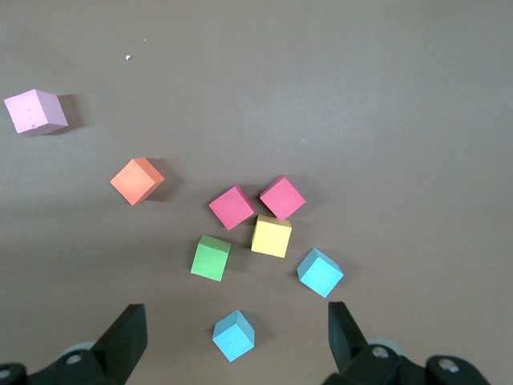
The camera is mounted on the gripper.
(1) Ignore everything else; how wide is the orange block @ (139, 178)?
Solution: 7.5 cm
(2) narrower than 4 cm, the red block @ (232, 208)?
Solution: no
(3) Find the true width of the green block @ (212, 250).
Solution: 5.7 cm
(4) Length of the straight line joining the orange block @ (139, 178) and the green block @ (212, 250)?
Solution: 18.5 cm
